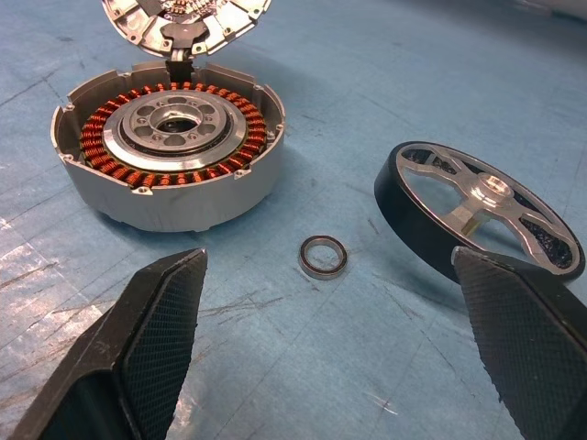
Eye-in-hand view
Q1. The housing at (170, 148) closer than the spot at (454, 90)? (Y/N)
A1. Y

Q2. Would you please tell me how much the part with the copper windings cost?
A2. I'm sorry, but its price can't be told from the photo.

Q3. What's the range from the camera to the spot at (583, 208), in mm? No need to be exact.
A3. 212

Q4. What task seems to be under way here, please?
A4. It looks like an electric motor is being assembled or taken apart.

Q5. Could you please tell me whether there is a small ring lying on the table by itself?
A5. Yes, there is.

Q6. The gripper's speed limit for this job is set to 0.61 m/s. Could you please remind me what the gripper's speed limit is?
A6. 0.61 m/s

